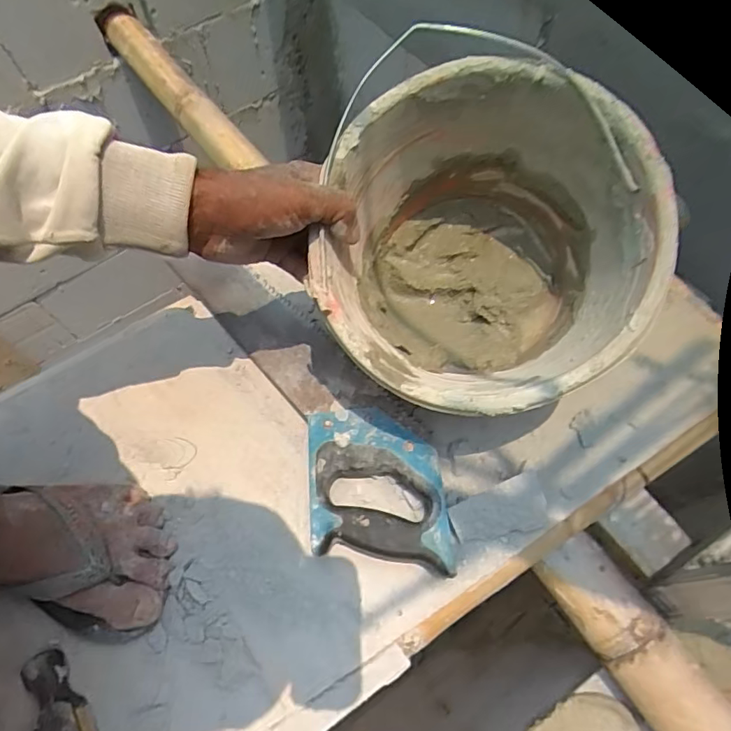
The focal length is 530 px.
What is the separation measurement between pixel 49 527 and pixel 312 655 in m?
0.226

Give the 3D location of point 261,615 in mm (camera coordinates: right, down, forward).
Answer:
(-83, 199, 421)

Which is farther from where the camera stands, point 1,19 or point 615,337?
point 1,19

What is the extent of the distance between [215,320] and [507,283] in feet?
0.974

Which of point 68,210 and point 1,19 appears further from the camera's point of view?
point 1,19

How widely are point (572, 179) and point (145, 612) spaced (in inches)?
19.17

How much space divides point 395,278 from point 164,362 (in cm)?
24.5

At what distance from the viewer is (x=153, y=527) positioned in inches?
17.31

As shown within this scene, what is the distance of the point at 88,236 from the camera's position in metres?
0.322

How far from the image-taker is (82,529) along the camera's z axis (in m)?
0.415

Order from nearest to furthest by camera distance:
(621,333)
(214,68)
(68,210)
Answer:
(68,210), (621,333), (214,68)

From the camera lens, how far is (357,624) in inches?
16.34

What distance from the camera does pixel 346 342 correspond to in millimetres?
372

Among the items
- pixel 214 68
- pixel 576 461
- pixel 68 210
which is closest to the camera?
pixel 68 210

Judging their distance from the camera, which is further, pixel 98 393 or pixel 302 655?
pixel 98 393

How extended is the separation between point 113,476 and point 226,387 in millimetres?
129

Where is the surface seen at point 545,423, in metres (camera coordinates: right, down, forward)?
(0.163, 0.053, 0.477)

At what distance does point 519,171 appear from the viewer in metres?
0.465

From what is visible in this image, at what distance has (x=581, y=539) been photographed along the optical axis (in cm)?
50.3

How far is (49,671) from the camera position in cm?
39.8

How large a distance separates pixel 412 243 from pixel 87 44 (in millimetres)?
799

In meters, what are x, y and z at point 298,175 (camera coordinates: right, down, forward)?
(-0.046, -0.131, 0.364)

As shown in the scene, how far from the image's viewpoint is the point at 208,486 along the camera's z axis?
1.556ft
